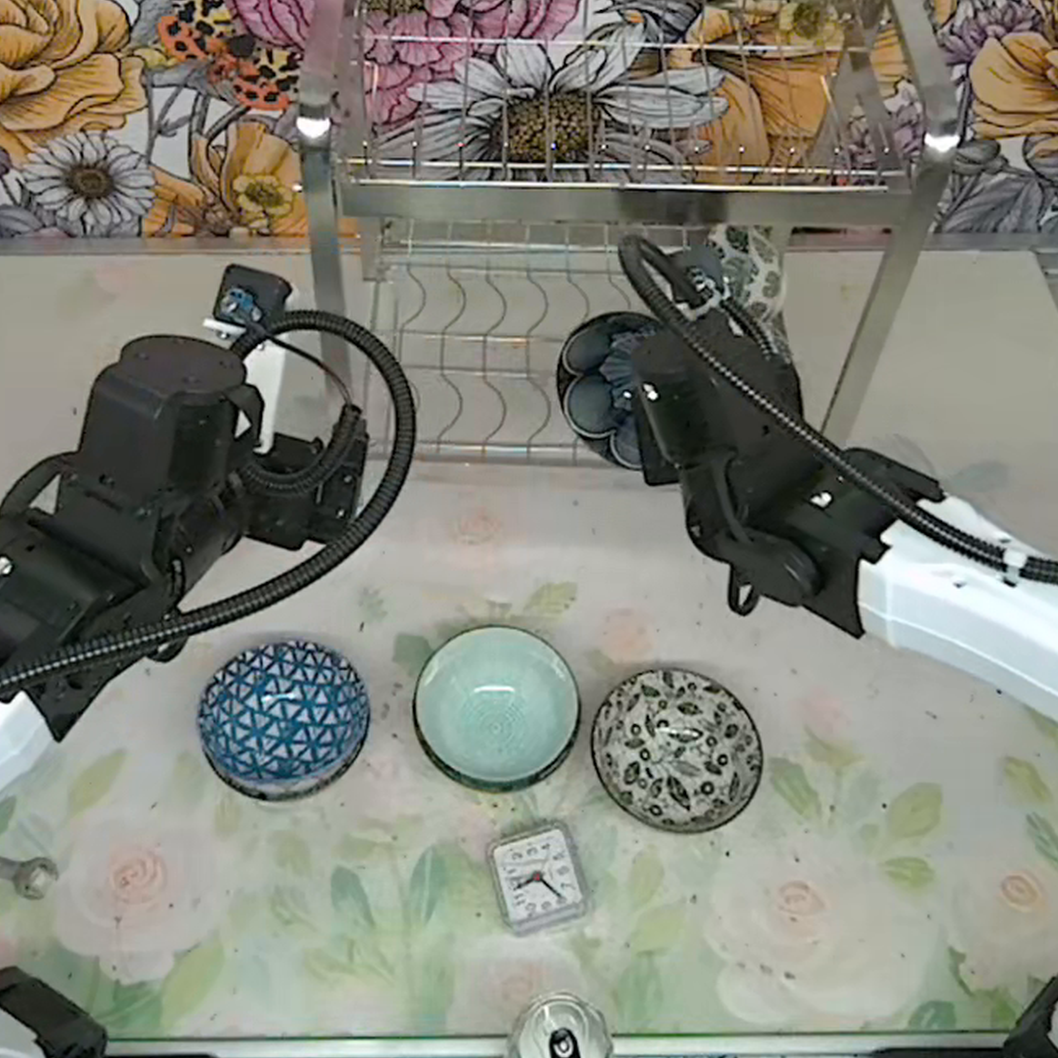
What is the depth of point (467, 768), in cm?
83.0
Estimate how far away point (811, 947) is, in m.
0.825
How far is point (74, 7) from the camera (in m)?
1.055
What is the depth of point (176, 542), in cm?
55.7
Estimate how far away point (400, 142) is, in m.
1.166
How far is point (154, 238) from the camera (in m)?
1.264
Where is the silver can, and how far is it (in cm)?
(561, 1047), 65.5 cm
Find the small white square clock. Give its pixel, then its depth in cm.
(540, 881), 82.6 cm
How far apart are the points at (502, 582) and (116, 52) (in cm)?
57.0
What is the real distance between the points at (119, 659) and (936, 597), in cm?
35.6
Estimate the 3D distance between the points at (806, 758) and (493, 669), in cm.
23.9
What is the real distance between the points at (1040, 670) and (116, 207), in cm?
96.8
